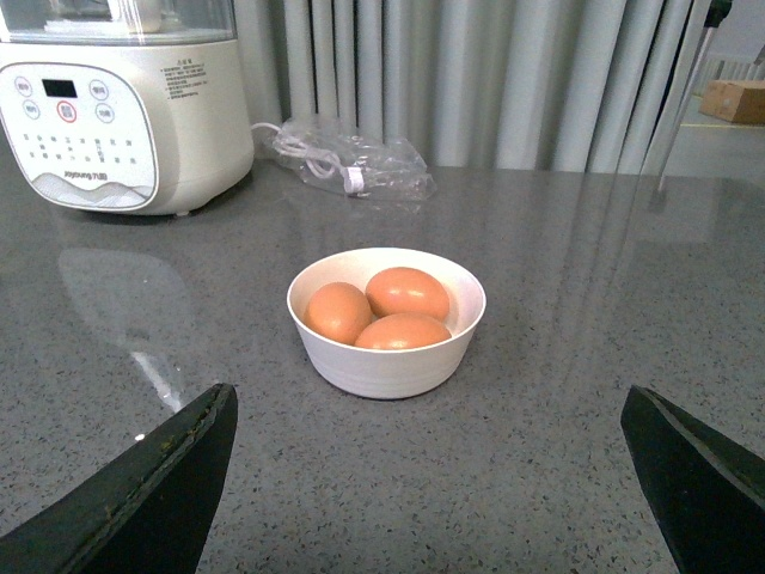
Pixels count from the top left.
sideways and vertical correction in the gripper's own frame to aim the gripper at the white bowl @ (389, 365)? left by 0.6 cm; down by 8.5 cm
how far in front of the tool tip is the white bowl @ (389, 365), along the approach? 11.7 cm
